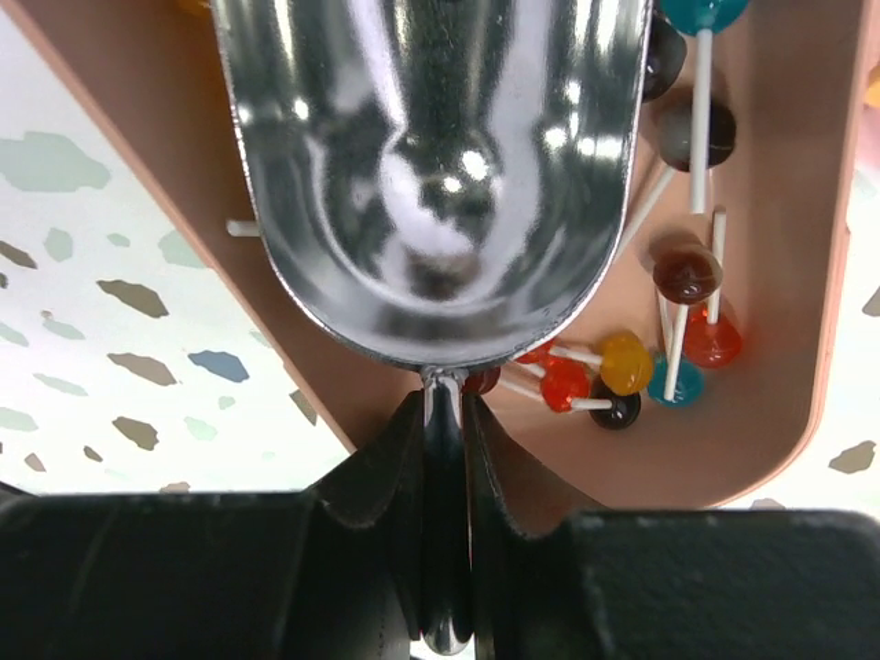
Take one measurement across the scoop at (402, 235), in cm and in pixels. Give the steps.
Real size ≈ 6.3 cm
Edges: (260, 235), (619, 235)
Size in pixels = 619 - 260 = 359 px
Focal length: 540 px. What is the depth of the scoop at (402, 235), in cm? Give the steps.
Depth = focal length × real size / size in pixels = 540 × 6.3 / 359 = 9.5 cm
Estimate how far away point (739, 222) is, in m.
0.124
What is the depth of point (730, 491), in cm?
13.1
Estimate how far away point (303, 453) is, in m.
0.202
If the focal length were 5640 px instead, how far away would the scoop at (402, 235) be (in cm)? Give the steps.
Depth = focal length × real size / size in pixels = 5640 × 6.3 / 359 = 99.0 cm
